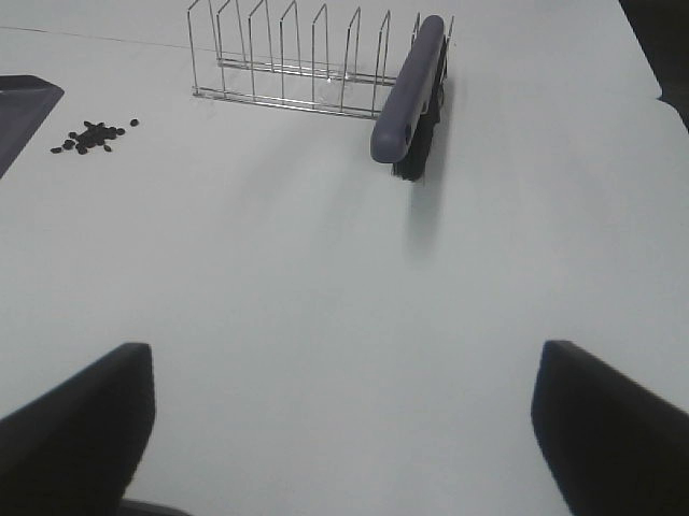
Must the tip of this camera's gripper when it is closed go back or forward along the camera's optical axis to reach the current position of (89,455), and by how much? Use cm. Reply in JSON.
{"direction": "back", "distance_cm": 2.9}

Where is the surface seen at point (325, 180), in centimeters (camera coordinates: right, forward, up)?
(-2.0, 56.0, 6.2)

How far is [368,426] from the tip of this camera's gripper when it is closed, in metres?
0.273

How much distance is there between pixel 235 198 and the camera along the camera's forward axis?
0.535m

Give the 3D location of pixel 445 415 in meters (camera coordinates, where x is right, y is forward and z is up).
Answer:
(0.071, 0.382, -0.125)

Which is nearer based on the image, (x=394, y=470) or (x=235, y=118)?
(x=394, y=470)

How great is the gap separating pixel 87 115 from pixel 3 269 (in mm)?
236

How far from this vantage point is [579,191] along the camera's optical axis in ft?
1.831

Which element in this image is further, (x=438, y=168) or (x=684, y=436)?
(x=438, y=168)

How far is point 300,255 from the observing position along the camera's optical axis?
0.484 meters

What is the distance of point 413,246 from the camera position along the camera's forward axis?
1.626 ft

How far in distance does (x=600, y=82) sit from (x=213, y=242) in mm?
553

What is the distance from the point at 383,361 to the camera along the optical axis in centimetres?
41.0

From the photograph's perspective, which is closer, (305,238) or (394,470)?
(394,470)

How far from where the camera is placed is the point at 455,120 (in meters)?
0.646

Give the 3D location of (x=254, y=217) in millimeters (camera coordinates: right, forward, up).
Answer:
(-87, 516, 21)

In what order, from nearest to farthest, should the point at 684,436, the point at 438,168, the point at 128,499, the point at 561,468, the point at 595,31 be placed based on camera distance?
1. the point at 684,436
2. the point at 561,468
3. the point at 128,499
4. the point at 438,168
5. the point at 595,31

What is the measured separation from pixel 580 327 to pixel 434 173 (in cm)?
21.8

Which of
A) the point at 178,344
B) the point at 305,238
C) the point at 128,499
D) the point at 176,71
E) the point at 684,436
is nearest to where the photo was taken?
the point at 684,436

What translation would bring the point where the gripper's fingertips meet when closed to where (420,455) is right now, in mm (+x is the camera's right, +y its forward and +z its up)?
(50, 242, -113)

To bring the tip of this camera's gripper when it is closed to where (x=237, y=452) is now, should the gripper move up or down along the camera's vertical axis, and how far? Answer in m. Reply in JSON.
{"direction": "down", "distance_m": 0.110}

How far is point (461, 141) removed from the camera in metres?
0.616

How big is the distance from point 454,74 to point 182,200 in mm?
407

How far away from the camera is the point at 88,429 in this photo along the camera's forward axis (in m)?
0.091

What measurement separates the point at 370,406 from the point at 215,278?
173 mm

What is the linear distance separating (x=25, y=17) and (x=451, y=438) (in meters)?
0.825

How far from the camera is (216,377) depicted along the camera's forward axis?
1.301 ft
